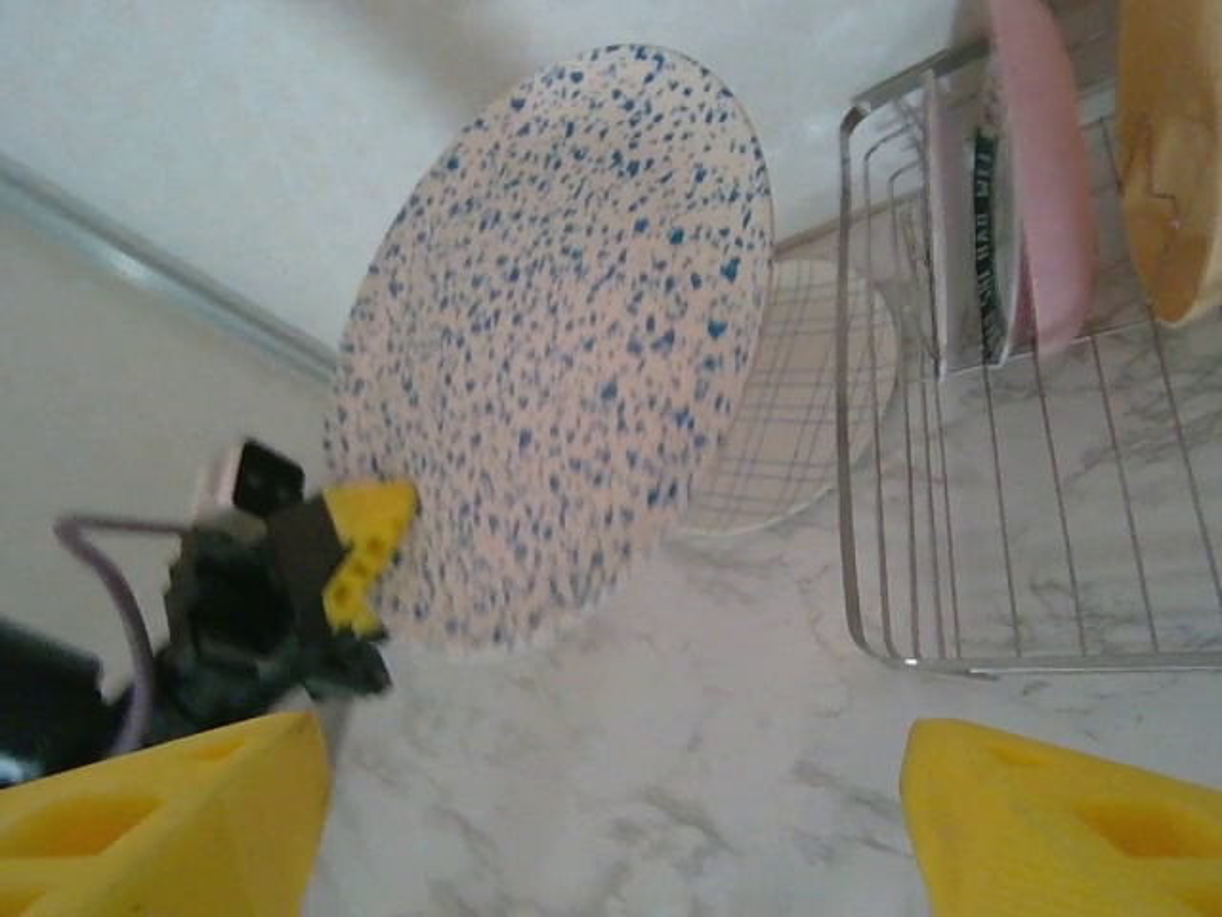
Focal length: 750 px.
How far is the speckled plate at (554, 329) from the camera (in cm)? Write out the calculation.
Actual span ≈ 23.8 cm
Edge pixels: (439, 647), (656, 50)
Span in pixels = √((656 − 439)² + (647 − 50)²) = 635 px
Distance from the camera = focal length × actual span ÷ span in pixels = 750 × 23.8 ÷ 635 = 28.1 cm
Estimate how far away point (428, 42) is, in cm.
53.8
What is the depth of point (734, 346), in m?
0.23
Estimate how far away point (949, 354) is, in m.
0.42
